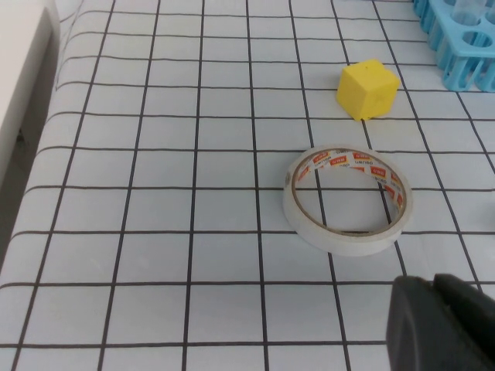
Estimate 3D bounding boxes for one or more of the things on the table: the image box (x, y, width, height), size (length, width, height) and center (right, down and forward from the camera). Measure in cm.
white tape roll: [283, 145, 129, 112]; [9.7, 9.5, 2.0]; [7.7, 1.1, 37.1] cm

